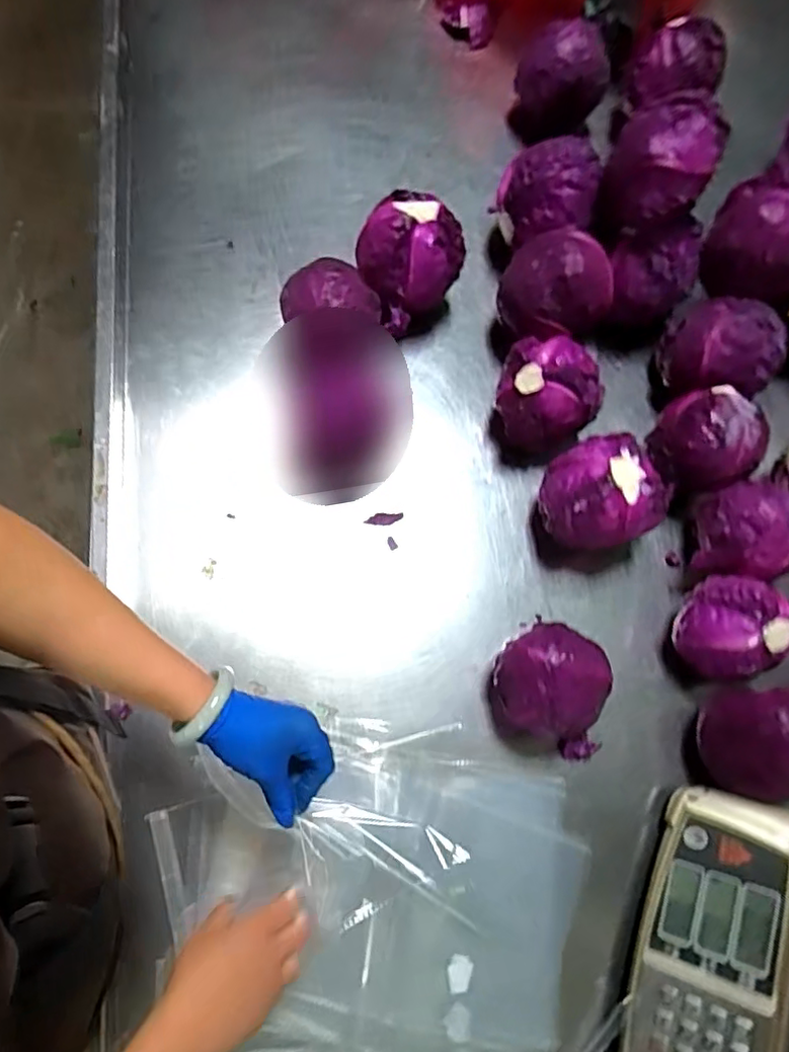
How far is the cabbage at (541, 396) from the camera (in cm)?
68.4
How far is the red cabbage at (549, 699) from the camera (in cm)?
62.2
